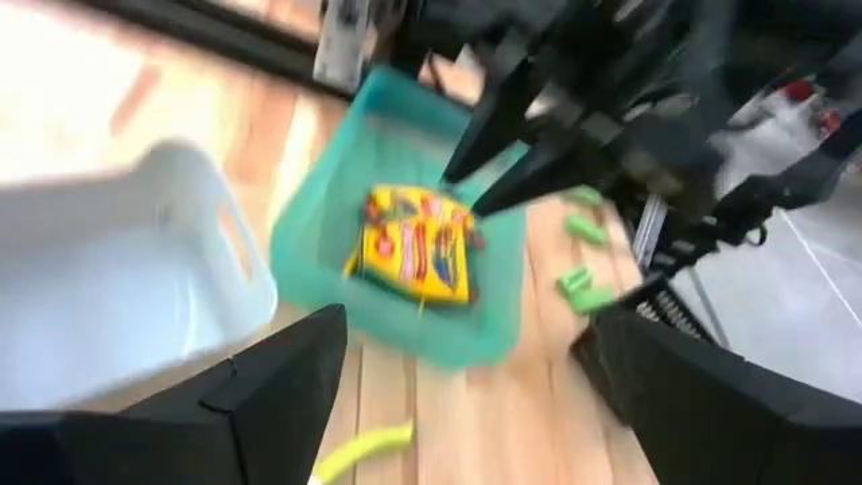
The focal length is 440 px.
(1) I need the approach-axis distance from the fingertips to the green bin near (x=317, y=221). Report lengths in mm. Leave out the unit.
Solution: 256
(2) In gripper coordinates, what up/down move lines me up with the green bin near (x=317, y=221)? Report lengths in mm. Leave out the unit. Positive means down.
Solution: 51
